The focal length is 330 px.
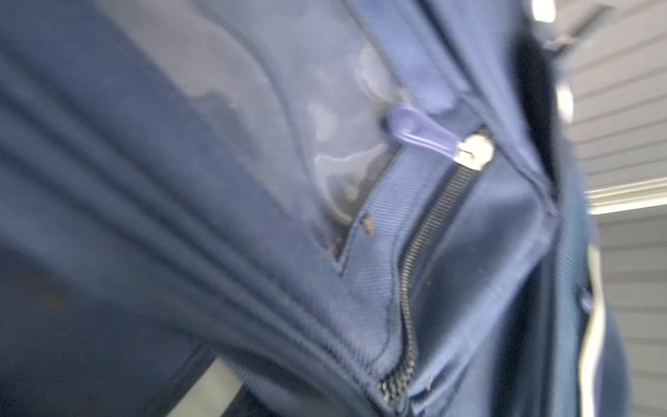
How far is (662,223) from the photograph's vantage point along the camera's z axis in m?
0.59

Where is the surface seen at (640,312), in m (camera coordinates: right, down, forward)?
(0.603, 0.189, 0.558)

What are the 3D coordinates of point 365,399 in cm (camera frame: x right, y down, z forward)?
(0.8, 4.2, 7.4)

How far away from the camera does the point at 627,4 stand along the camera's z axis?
14.67 inches

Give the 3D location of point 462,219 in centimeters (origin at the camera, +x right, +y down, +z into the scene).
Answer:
(4.5, 0.4, 11.0)

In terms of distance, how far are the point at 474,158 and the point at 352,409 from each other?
86mm

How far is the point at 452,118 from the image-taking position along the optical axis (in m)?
0.12

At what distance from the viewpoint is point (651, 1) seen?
14.24 inches

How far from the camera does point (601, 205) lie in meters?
0.68

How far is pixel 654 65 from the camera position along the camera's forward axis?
1.377 feet

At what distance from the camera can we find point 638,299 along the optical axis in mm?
570

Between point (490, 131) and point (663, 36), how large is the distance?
1.621ft

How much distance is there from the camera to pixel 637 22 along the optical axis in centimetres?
38.4

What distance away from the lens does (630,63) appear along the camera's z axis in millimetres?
429
